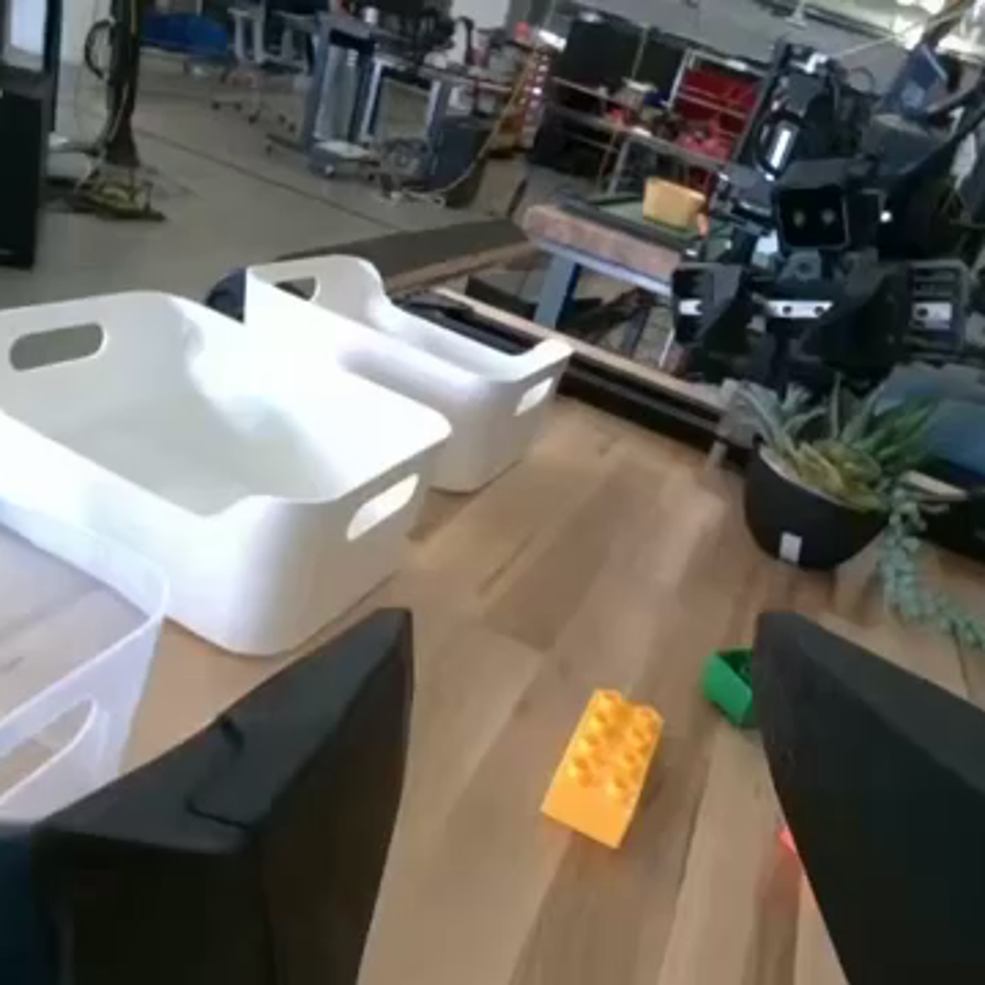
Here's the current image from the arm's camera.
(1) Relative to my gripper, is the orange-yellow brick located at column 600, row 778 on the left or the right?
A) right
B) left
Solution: A
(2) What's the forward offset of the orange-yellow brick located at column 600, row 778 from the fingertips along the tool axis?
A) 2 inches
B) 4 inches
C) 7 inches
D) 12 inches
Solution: C
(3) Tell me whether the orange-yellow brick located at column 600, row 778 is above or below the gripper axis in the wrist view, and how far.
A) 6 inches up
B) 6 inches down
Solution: B
